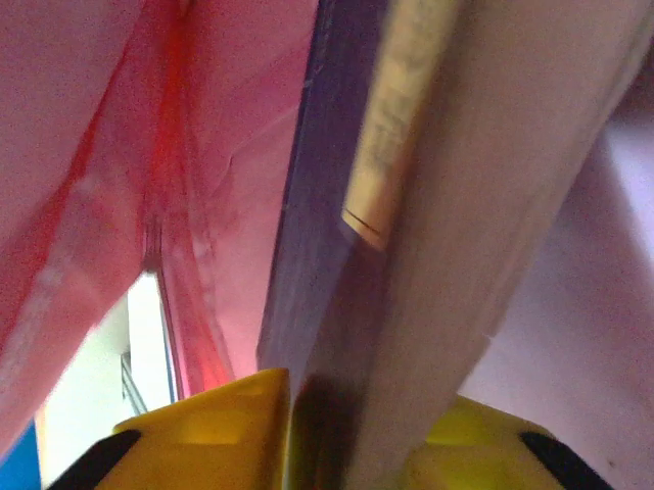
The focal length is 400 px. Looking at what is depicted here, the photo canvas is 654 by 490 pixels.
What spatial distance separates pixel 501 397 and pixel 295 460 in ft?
0.239

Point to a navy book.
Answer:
(318, 204)

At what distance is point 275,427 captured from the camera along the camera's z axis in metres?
0.073

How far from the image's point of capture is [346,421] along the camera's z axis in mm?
71

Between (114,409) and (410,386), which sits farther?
(114,409)

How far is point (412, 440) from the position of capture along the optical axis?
62 mm

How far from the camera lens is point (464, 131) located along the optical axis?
0.062 metres

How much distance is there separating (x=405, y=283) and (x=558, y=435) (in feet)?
0.266

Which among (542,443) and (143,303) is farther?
(143,303)

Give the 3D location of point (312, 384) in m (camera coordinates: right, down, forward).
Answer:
(-0.003, 0.031, 0.088)

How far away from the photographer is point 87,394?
653 millimetres

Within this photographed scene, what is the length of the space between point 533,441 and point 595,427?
59mm

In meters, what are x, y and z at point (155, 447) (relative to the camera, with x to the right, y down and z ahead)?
(-0.025, 0.031, 0.060)

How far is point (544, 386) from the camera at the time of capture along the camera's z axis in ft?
0.368

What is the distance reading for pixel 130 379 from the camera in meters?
0.624

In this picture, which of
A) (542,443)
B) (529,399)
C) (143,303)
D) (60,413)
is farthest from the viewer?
(60,413)

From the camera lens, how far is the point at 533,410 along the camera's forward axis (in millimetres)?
115

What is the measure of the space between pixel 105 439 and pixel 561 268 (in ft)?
0.354

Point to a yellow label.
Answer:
(393, 123)
